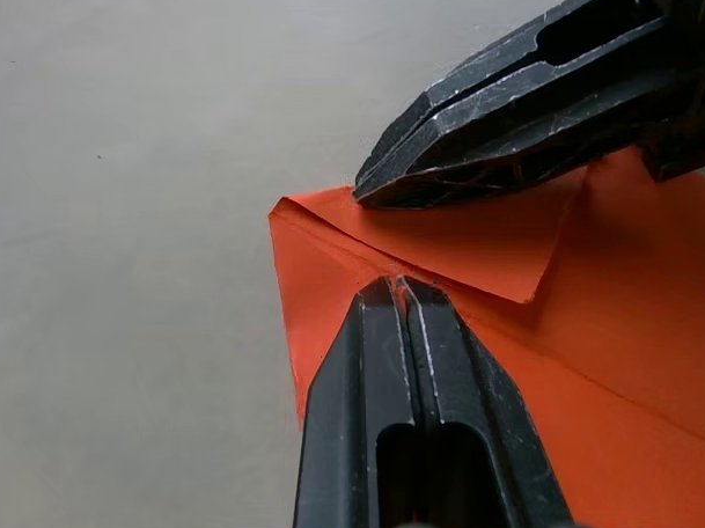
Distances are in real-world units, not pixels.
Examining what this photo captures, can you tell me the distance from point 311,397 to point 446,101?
0.070 m

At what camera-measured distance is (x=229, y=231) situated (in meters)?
0.125

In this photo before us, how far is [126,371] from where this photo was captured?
109mm

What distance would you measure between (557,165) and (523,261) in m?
0.023

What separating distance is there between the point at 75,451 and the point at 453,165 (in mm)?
106

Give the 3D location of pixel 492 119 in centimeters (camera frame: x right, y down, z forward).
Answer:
(2.9, -3.0, 9.3)

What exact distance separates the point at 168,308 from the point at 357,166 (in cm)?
6.4

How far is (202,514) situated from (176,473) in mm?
11

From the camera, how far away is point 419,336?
7.1 cm

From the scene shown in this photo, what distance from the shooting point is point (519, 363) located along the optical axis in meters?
0.102

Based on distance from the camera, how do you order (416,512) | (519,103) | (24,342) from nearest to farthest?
(416,512)
(519,103)
(24,342)

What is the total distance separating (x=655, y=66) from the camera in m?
0.083

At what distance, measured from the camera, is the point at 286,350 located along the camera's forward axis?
10.8cm

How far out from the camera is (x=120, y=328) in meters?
0.115

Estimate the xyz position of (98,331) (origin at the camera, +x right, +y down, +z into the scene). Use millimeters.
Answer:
(-64, 17, 115)

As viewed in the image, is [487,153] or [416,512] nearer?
[416,512]

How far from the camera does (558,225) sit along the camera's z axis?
115 millimetres

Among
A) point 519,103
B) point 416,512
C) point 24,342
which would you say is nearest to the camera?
point 416,512

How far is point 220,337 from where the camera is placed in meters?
0.111

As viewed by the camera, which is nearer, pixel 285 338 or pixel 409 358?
pixel 409 358

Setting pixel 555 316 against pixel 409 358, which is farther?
pixel 555 316

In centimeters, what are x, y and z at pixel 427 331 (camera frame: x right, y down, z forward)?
(1.2, 1.1, 7.1)
